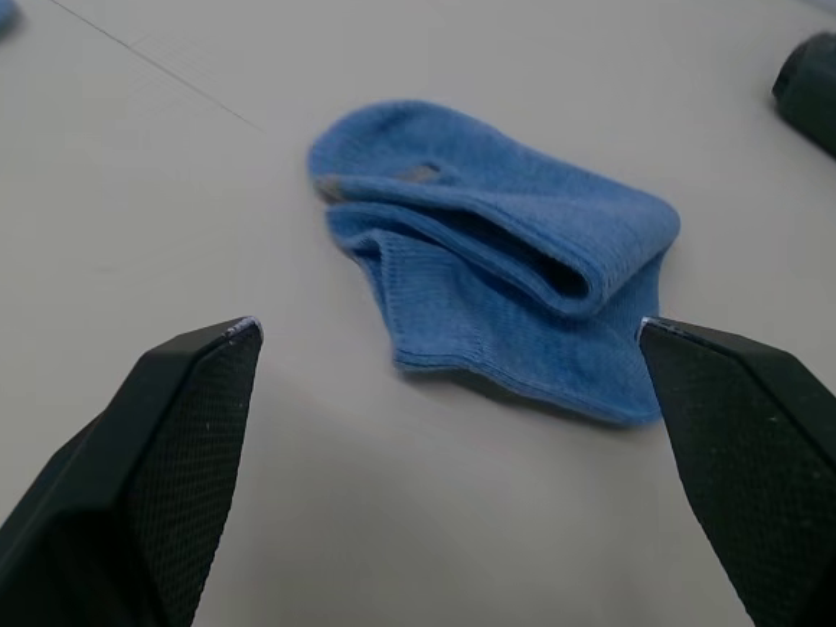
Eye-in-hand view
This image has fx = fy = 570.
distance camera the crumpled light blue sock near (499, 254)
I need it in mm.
approx. 160 millimeters
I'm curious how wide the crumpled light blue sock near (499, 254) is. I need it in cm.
approx. 10.5 centimeters
